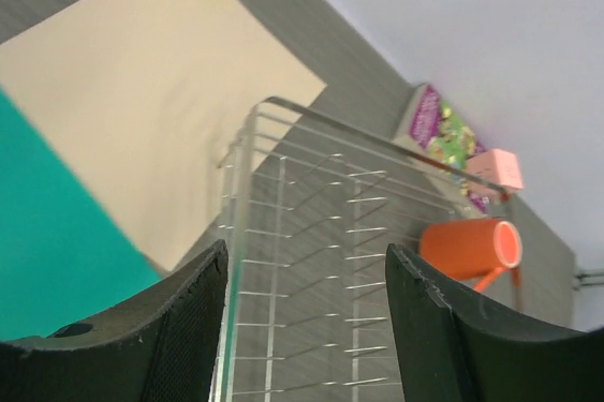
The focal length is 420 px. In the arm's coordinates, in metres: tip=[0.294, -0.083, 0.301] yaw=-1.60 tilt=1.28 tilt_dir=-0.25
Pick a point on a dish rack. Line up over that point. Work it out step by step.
Dish rack: at (311, 396)
Where the gripper would land: (121, 310)
Gap right in the image ≈ 0.204 m
Gap up in the image ≈ -0.080 m
Image right, in the arm's axes = (cos(yaw), sin(yaw)) = (cos(-1.60), sin(-1.60)) = (-0.029, -1.000)
Image up, in the arm's axes = (-sin(yaw), cos(yaw)) = (1.000, -0.029)
Move = gap right · image right + gap up · image up = 0.204 · (-0.029, -1.000) + (-0.080) · (1.000, -0.029) = (-0.086, -0.202) m
New position = tip + move = (0.294, -0.083) + (-0.086, -0.202) = (0.208, -0.285) m
Distance to move = √((-0.086)² + (-0.202)²) = 0.220 m
Lined up before moving (within 0.02 m)? 0.220 ≥ 0.02, so no
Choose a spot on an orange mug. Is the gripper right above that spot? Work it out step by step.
Orange mug: at (473, 248)
Where the gripper would land: (121, 310)
Gap right in the image ≈ 0.365 m
Gap up in the image ≈ 0.083 m
Image right, in the arm's axes = (cos(yaw), sin(yaw)) = (cos(-1.60), sin(-1.60)) = (-0.029, -1.000)
Image up, in the arm's axes = (-sin(yaw), cos(yaw)) = (1.000, -0.029)
Move = gap right · image right + gap up · image up = 0.365 · (-0.029, -1.000) + 0.083 · (1.000, -0.029) = (0.072, -0.367) m
New position = tip + move = (0.294, -0.083) + (0.072, -0.367) = (0.366, -0.450) m
Distance to move = √(0.072² + (-0.367)²) = 0.374 m
Lined up (within 0.02 m)? 0.374 ≥ 0.02, so no
